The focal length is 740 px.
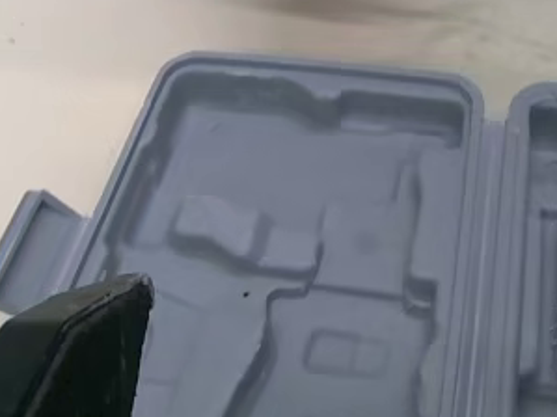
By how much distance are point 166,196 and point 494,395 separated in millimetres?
133

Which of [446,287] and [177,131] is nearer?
[446,287]

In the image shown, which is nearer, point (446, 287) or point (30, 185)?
point (446, 287)

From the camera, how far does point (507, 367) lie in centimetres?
19.1

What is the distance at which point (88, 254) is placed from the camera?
0.767 feet

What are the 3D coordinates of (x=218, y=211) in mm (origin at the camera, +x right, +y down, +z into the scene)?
(-18, 1, 238)

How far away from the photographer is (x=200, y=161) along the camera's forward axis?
0.887 ft

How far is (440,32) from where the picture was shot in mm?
304

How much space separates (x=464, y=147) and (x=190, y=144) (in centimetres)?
10.0

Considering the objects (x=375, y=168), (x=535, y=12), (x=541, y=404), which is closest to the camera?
(x=541, y=404)

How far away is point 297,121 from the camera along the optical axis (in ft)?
0.901

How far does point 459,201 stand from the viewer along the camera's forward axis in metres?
0.227

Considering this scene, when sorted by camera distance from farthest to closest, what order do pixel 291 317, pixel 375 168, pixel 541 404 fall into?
pixel 375 168
pixel 291 317
pixel 541 404

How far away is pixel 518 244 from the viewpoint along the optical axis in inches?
8.35

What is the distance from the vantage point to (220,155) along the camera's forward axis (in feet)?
0.889

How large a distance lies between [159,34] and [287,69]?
80 mm

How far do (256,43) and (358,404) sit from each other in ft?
0.546

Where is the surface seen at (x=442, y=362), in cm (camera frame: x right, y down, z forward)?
(4.5, 4.3, 19.8)

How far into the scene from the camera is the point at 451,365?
0.194 metres

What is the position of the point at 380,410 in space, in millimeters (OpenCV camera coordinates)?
(30, 58, 206)

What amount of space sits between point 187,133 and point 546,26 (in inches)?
6.06

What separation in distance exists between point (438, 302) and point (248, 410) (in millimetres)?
63

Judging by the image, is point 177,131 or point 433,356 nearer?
point 433,356
